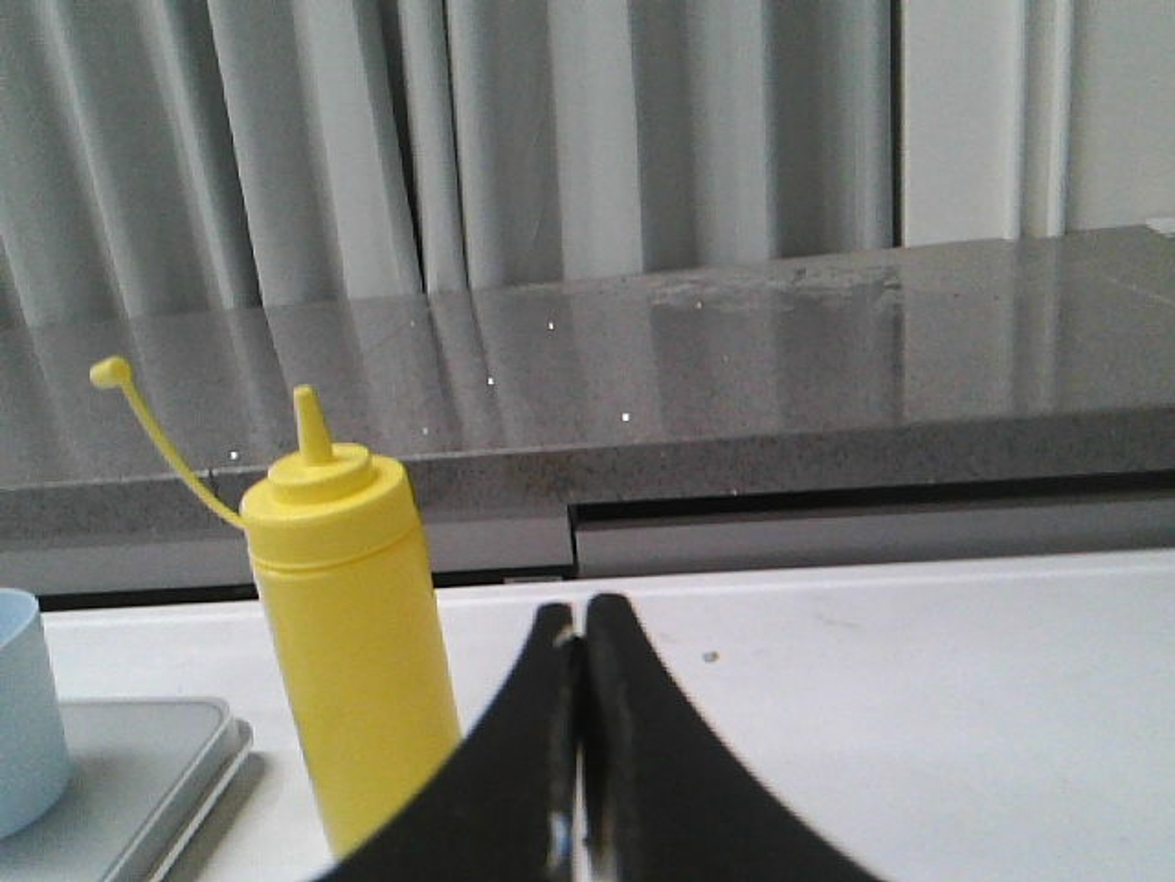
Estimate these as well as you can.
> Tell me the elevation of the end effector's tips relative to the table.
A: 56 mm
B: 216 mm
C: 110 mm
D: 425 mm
B: 216 mm
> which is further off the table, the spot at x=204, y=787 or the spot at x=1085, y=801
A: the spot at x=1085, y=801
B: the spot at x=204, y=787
B: the spot at x=204, y=787
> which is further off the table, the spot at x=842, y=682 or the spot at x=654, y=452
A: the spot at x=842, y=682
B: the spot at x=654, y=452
B: the spot at x=654, y=452
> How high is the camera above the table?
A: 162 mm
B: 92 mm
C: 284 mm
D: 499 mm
C: 284 mm
